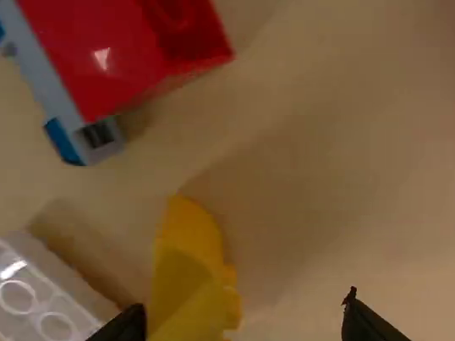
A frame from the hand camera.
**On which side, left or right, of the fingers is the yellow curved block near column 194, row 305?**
Should be left.

